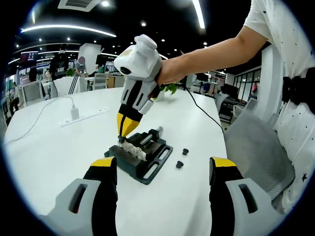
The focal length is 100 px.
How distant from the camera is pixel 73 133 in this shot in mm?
266

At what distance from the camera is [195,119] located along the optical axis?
608mm

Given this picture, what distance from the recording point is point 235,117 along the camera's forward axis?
239.0cm

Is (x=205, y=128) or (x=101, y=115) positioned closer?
(x=101, y=115)

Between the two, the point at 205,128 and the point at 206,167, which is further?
the point at 205,128

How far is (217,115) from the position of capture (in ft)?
2.467

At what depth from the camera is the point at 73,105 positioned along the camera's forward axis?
12.73 inches

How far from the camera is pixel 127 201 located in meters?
0.134

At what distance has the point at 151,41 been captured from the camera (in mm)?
140

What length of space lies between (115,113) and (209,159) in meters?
0.460

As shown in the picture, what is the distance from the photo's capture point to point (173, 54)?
17.294ft

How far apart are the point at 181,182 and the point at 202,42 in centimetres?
488.1

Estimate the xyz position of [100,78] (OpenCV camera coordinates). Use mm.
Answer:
(-1785, -1078, 2557)

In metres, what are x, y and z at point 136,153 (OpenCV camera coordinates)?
(-0.051, 0.082, 0.205)

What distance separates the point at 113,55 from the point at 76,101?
6071 millimetres

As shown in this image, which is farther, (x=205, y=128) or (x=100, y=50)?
(x=100, y=50)

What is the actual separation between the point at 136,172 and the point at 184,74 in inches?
9.01
